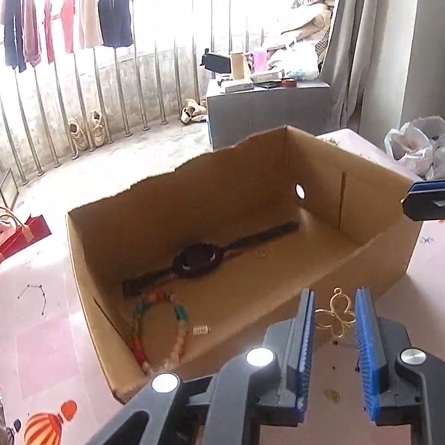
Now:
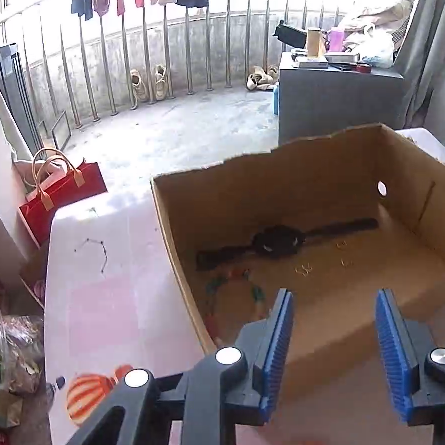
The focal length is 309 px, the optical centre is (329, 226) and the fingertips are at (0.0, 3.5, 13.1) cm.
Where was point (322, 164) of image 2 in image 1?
[228, 172]
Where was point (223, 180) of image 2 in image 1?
[133, 205]
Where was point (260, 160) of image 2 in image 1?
[166, 181]
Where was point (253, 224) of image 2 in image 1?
[171, 246]
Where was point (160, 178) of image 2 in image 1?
[74, 211]
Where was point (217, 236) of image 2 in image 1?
[138, 263]
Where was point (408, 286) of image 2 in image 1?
[333, 282]
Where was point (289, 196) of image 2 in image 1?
[202, 210]
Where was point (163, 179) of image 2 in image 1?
[76, 212]
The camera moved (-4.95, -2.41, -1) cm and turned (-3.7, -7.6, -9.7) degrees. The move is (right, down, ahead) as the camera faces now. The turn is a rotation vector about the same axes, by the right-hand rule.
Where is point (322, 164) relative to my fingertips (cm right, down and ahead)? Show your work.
Match in image 1: (228, 172)
Lens distortion: too large to triangulate
Depth by eye: about 37.5 cm
Right of the camera = (x - centre x) * depth / focal length = (322 - 329) * 37.5 / 309 = -0.8 cm
Down from the camera = (y - centre y) * depth / focal length = (164 - 226) * 37.5 / 309 = -7.5 cm
From the fingertips = (right, down, depth) - fingertips = (-0.8, -7.5, 37.5) - (0.0, 3.5, 13.1) = (-0.8, -11.0, 24.4) cm
Would closing now pinch that exact spot? no
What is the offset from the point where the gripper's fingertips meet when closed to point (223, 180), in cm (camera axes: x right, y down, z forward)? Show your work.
Match in image 1: (133, 205)
Lens distortion: too large to triangulate
Depth by eye: about 30.8 cm
Right of the camera: about -11.1 cm
Down from the camera: about -4.8 cm
From the fingertips = (right, down, depth) - fingertips = (-11.1, -4.8, 30.8) - (0.0, 3.5, 13.1) = (-11.1, -8.3, 17.7) cm
Would closing now pinch that exact spot? no
